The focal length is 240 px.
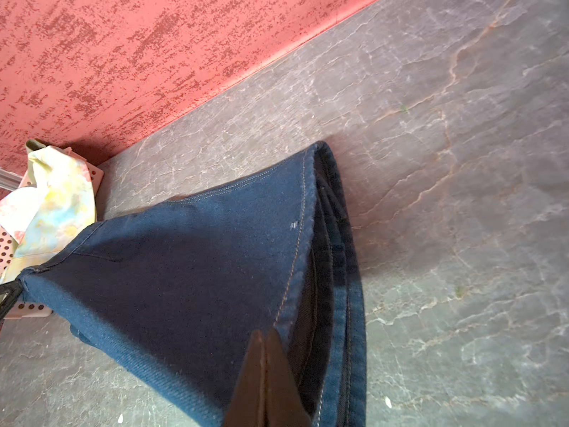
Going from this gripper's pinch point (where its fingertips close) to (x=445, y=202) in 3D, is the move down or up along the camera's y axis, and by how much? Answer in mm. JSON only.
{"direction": "up", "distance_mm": 58}

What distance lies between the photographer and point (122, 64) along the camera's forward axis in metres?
0.39

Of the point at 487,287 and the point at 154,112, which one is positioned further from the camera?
the point at 154,112

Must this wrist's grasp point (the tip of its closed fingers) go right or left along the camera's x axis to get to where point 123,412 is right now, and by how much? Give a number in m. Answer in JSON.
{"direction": "left", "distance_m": 0.197}

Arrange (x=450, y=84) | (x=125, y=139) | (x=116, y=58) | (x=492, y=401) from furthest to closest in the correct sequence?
(x=125, y=139)
(x=116, y=58)
(x=450, y=84)
(x=492, y=401)

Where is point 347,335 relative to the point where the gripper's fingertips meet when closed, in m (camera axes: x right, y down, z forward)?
(0.062, 0.047, 0.114)

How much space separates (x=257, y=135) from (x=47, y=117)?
49.5 centimetres

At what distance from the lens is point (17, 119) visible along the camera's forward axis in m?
0.46

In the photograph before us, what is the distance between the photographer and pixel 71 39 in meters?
0.35

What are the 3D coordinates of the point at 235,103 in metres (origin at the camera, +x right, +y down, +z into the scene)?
(-0.086, -0.180, 0.408)

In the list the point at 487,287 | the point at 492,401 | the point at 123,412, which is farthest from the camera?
the point at 123,412

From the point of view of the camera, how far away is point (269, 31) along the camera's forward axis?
15.18 inches

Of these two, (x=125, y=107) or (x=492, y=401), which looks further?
(x=125, y=107)

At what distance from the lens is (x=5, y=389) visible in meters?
0.43

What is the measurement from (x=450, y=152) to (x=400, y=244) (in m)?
0.10

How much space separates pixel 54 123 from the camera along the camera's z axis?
0.48 meters

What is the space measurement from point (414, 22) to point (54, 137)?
0.74m

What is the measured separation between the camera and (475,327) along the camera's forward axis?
19.3 cm

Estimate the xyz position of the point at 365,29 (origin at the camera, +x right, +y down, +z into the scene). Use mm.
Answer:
(110, -238, 337)

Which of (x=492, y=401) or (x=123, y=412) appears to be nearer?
(x=492, y=401)

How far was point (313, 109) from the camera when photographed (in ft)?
1.08

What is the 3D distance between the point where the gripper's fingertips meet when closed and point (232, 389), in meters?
0.06

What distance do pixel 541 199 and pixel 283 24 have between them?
381 millimetres

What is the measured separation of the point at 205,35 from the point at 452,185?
40.1 centimetres

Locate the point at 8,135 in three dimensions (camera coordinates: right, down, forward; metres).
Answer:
(-0.650, -0.171, 0.496)

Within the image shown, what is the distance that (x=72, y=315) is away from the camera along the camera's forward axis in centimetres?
20.9

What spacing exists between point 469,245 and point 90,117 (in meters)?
0.68
